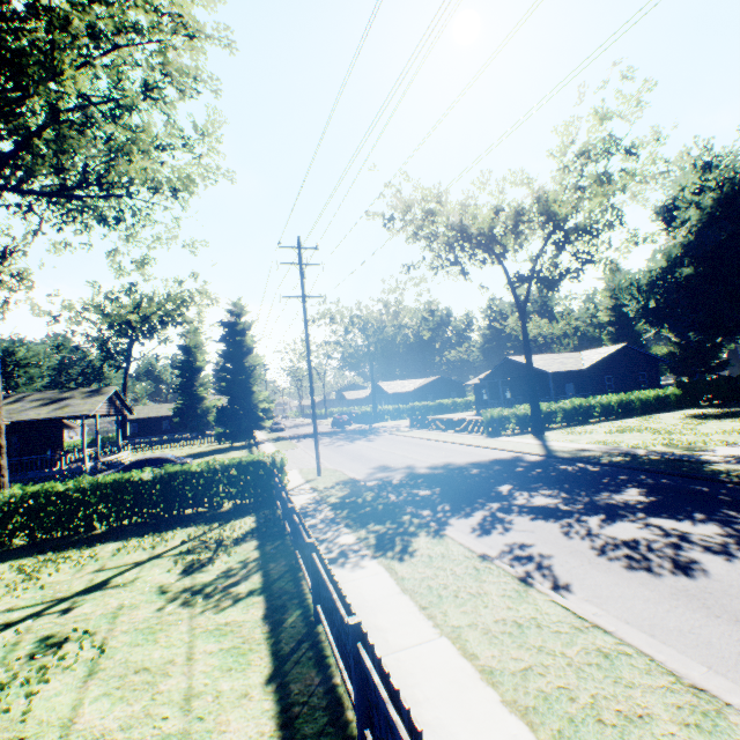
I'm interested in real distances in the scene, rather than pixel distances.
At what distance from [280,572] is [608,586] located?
6.22 meters

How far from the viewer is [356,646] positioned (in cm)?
367

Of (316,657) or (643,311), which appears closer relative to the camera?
(316,657)

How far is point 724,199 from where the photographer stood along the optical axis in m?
31.0

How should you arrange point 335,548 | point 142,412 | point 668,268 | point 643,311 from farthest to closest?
point 142,412, point 643,311, point 668,268, point 335,548

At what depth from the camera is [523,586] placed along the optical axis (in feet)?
20.5

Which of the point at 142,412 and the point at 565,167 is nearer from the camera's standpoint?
the point at 565,167

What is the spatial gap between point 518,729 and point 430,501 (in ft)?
28.1

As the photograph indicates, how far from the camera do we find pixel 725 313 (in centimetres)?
3356

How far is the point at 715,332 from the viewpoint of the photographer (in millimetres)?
35562

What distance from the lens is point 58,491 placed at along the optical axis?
1215cm

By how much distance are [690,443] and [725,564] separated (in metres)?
13.8

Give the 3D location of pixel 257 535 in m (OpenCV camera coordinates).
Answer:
(-3.19, 4.69, 10.46)

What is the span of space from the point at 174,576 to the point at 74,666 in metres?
2.94

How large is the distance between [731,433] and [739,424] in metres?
3.44

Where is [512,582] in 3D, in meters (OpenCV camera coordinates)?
(2.48, 3.68, 6.43)

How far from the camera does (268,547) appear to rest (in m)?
9.49

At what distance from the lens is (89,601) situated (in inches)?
295

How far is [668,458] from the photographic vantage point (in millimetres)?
14312

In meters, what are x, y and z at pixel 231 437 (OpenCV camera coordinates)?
(-15.01, 7.35, 40.19)

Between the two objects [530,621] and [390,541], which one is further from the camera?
[390,541]

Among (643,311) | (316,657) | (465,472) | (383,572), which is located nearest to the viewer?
(316,657)

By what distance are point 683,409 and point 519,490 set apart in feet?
96.0
